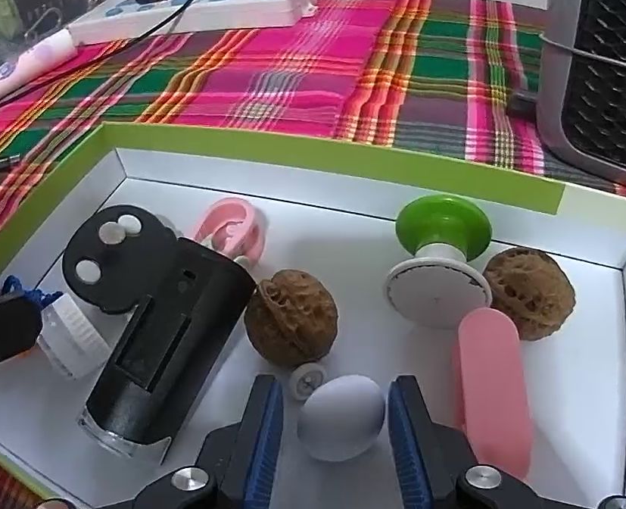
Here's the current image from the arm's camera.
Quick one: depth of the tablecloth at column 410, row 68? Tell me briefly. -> Looks like 281 millimeters.
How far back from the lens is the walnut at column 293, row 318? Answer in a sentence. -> I'd say 133 millimeters.
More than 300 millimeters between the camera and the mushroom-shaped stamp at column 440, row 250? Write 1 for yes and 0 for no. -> 0
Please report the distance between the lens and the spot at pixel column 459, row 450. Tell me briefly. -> Roughly 85 millimeters from the viewpoint.
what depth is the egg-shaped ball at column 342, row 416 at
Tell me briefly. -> Looks like 110 millimeters.
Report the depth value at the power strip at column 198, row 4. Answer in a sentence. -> That's 357 millimeters.
